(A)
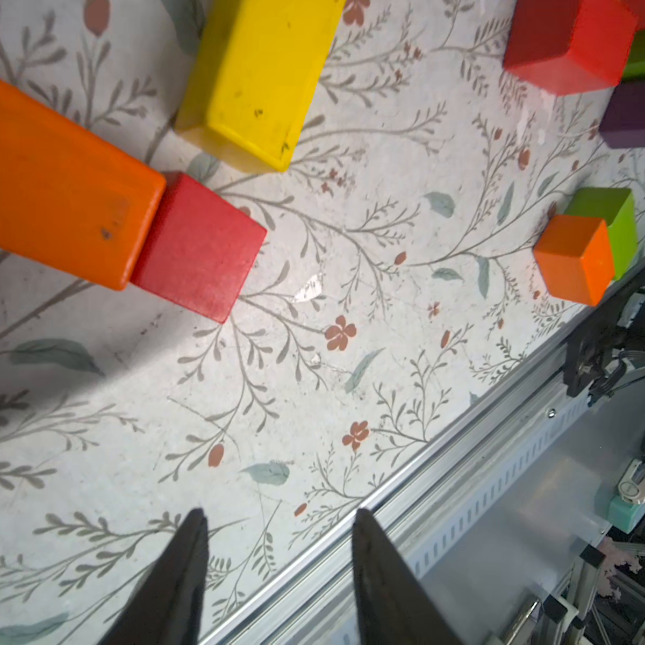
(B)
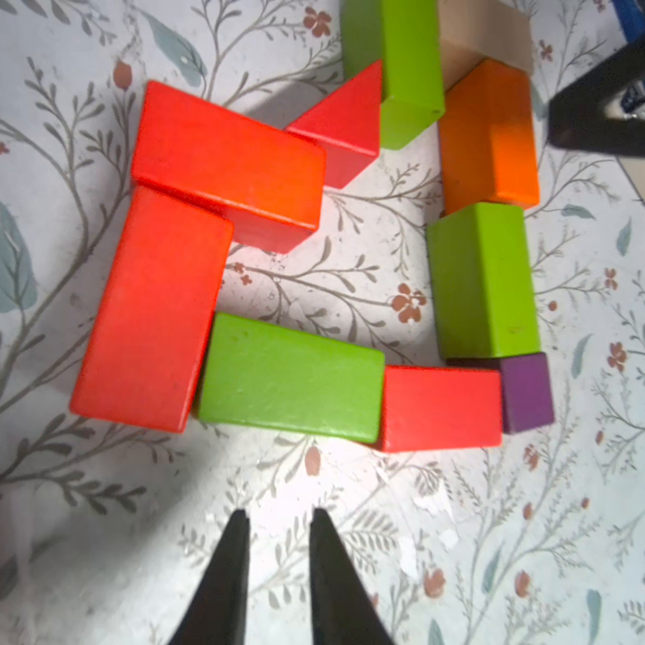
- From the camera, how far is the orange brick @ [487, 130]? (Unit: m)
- 0.162 m.
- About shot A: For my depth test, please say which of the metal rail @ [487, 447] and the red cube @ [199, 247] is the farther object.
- The metal rail.
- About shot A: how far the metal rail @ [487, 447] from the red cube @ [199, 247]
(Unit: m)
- 0.303 m.
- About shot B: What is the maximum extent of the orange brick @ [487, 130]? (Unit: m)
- 0.061 m.
